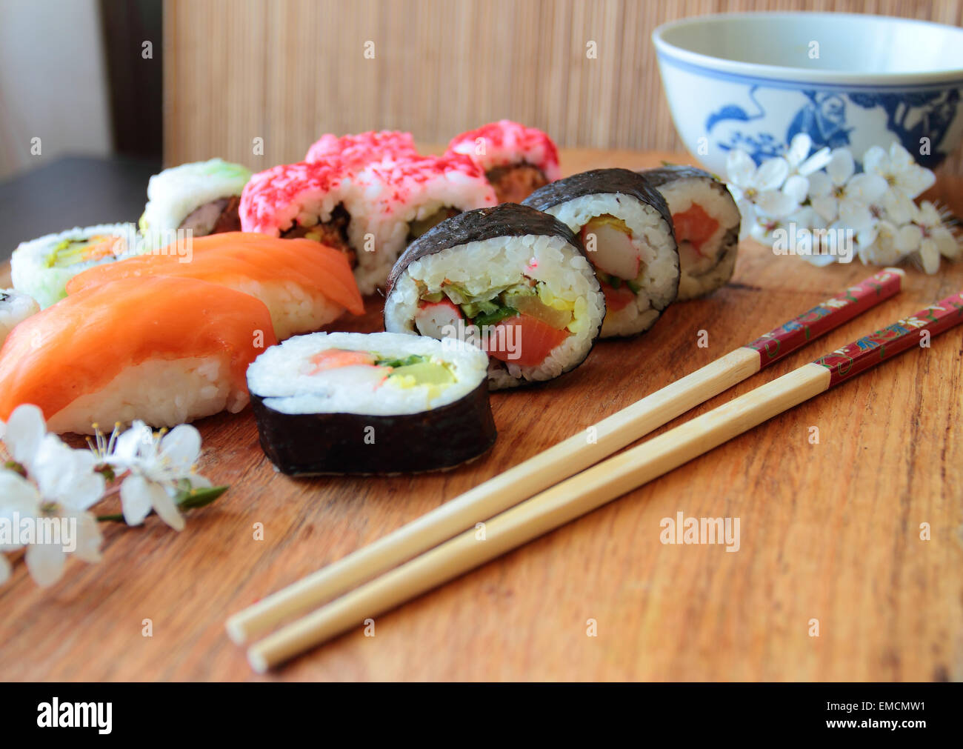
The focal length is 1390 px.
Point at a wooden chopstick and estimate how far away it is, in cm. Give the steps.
Pixel: (564, 460)
Edge pixels: (231, 633), (901, 277)
Apparent size = sqrt((901 - 231)**2 + (633 - 277)**2) = 759 px
True size ~ 16.6 cm
Distance from the camera = focal length * true size / apparent size = 1390 * 16.6 / 759 = 30.4 cm
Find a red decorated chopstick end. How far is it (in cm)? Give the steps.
Pixel: (827, 315)
Edge pixels: (759, 354), (901, 273)
Apparent size = sqrt((901 - 759)**2 + (354 - 273)**2) = 163 px
True size ~ 4.3 cm
Distance from the camera = focal length * true size / apparent size = 1390 * 4.3 / 163 = 36.7 cm
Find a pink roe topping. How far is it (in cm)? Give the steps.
Pixel: (509, 147)
Edge pixels: (452, 138), (558, 154)
Apparent size = sqrt((558 - 452)**2 + (154 - 138)**2) = 107 px
True size ~ 3.3 cm
Distance from the camera = focal length * true size / apparent size = 1390 * 3.3 / 107 = 42.9 cm
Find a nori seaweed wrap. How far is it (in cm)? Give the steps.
Pixel: (371, 404)
Edge pixels: (251, 402), (490, 408)
Apparent size = sqrt((490 - 251)**2 + (408 - 402)**2) = 239 px
True size ~ 5.3 cm
Distance from the camera = focal length * true size / apparent size = 1390 * 5.3 / 239 = 30.8 cm
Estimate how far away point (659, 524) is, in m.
0.293
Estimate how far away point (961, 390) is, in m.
0.338
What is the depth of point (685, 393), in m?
0.329
